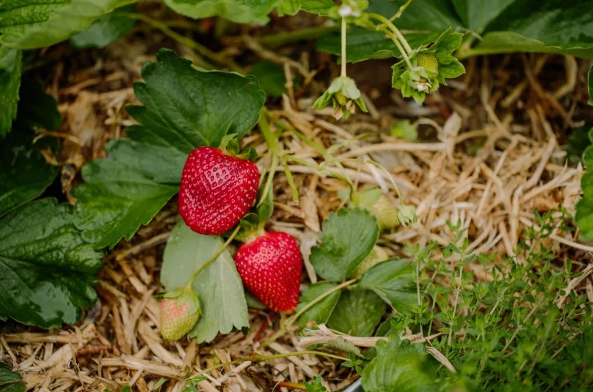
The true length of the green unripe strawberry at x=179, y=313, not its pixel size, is 24 millimeters.
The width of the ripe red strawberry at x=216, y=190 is 36 millimeters.
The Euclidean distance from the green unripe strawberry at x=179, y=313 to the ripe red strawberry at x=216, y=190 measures 56 millimeters.
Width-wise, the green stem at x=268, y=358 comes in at 2 millimeters.
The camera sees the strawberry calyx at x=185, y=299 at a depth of 348 millimeters.
